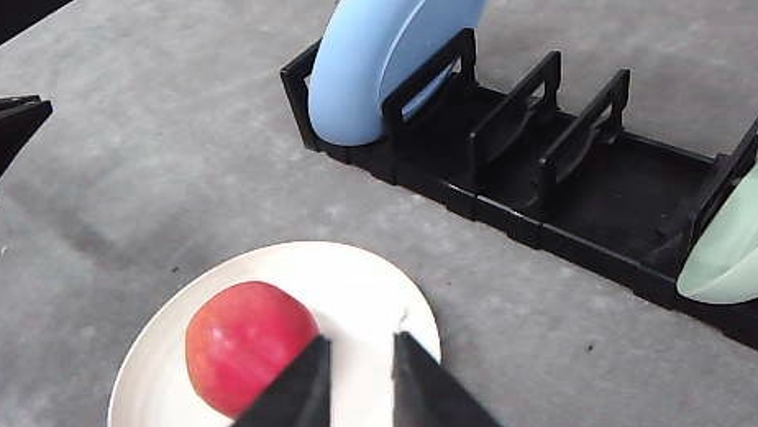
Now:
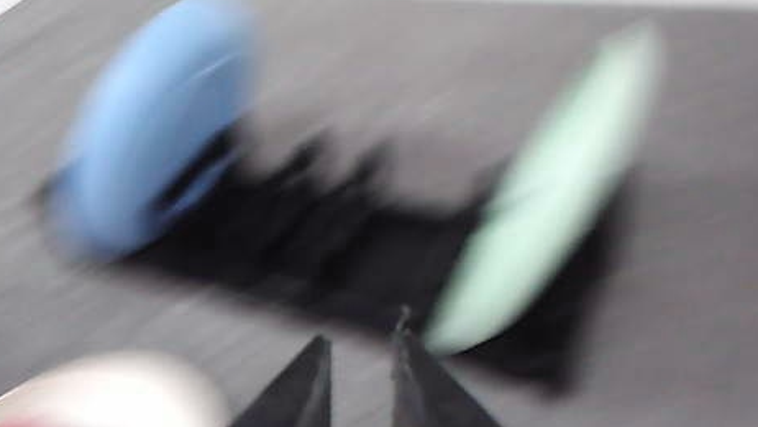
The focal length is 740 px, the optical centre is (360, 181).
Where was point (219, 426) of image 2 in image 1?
[429, 324]
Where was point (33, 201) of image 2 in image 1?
[270, 80]
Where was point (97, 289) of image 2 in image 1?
[323, 174]
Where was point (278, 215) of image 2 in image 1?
[507, 132]
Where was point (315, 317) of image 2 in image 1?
[535, 241]
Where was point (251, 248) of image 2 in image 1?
[478, 161]
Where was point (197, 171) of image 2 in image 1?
[432, 75]
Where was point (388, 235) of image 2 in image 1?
[620, 170]
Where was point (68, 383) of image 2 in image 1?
[296, 256]
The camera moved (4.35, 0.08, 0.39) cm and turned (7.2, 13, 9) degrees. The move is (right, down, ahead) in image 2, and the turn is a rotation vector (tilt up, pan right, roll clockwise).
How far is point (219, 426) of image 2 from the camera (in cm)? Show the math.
Same point in image 1: (429, 324)
Lens distortion: small
Without the rotation = (429, 324) rotated by (-7.2, -13, -9) degrees = (290, 424)
Parallax in x = 290 − 219 = 71 px
Pixels from centre = 290 − 360 = -70 px
Depth = (focal length × move right − pixels from centre × move ahead) ÷ parallax = (740 × 4.35 − (-70) × 0.39) ÷ 71 = (3219 − (-27.3)) ÷ 71 = 3246.3 ÷ 71 = 45.7 cm
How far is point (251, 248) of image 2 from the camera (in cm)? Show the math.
Same point in image 1: (478, 161)
Lens distortion: small
Without the rotation = (478, 161) rotated by (-7.2, -13, -9) degrees = (312, 249)
Parallax in x = 312 − 251 = 61 px
Pixels from centre = 312 − 360 = -48 px
Depth = (focal length × move right − pixels from centre × move ahead) ÷ parallax = (740 × 4.35 − (-48) × 0.39) ÷ 61 = (3219 − (-18.72)) ÷ 61 = 3237.72 ÷ 61 = 53.1 cm
